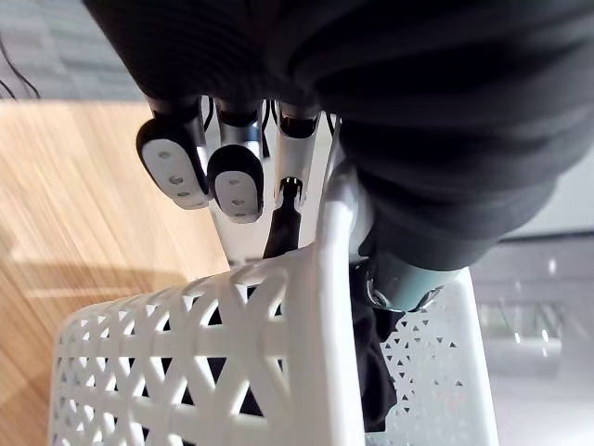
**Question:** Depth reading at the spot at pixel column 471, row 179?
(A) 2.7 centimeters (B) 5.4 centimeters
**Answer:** (B)

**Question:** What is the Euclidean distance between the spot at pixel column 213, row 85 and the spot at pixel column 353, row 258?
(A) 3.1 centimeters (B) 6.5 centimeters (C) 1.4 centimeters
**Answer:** (B)

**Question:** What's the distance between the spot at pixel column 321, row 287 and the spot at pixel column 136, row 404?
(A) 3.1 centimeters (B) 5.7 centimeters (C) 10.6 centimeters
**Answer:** (C)

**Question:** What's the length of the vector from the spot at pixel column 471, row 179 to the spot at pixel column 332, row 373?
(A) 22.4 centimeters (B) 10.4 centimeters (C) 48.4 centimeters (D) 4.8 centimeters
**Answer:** (D)

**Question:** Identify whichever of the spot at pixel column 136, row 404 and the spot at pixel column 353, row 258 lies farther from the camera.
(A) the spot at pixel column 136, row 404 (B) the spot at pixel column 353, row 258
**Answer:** (A)

